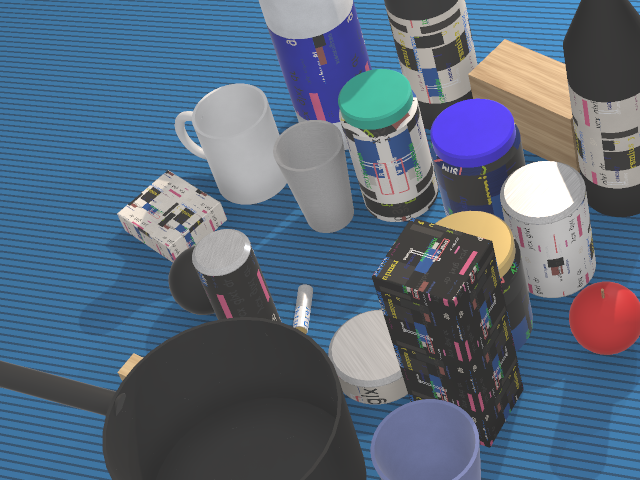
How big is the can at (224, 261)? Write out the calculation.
Physical size ≈ 8.1 cm
Edges: (213, 232), (247, 316)
Size in pixels = √((247 − 213)² + (316 − 232)²) = 91 px
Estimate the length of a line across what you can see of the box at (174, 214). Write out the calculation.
Physical size ≈ 7.7 cm
Edges: (143, 241), (201, 191)
Size in pixels = √((201 − 143)² + (241 − 191)²) = 77 px
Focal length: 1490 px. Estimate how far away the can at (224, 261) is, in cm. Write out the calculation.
Depth = focal length × physical size / size in pixels = 1490 × 8.1 / 91 = 132.6 cm
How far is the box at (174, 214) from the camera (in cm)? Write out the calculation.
Depth = focal length × physical size / size in pixels = 1490 × 7.7 / 77 = 149.0 cm
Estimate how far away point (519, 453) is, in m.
1.250
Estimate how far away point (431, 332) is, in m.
1.165
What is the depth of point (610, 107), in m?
1.289
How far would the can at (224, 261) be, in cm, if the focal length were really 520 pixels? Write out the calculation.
Depth = focal length × physical size / size in pixels = 520 × 8.1 / 91 = 46.3 cm
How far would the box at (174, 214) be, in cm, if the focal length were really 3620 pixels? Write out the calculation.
Depth = focal length × physical size / size in pixels = 3620 × 7.7 / 77 = 362.0 cm
